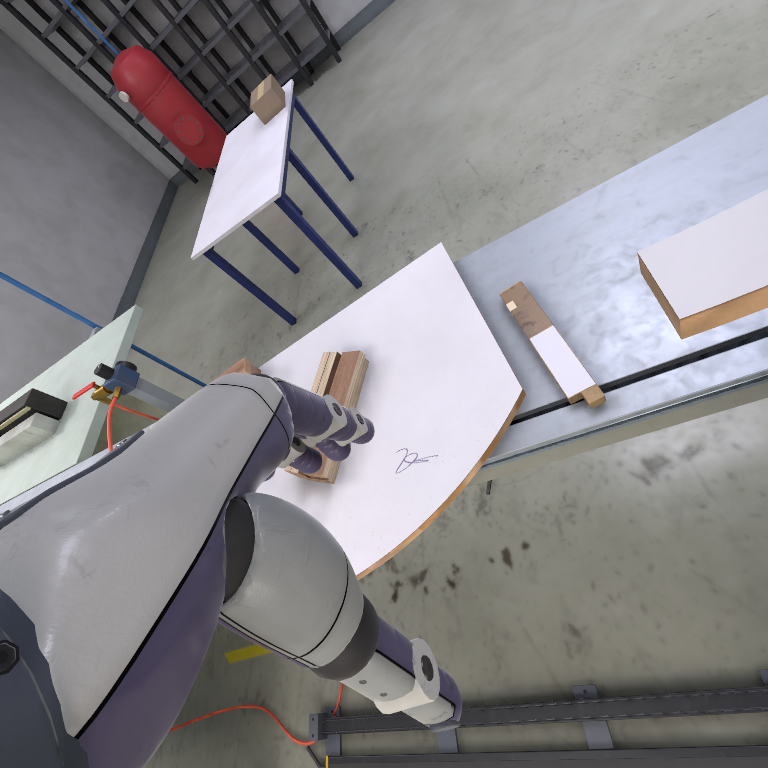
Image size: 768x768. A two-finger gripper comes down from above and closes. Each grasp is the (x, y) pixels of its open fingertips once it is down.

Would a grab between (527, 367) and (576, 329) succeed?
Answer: Yes

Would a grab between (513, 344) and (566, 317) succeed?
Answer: Yes

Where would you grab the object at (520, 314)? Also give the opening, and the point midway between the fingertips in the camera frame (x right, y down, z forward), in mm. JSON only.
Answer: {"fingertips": [[528, 353], [566, 331]], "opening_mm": 61, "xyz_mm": [246, -62, 637]}

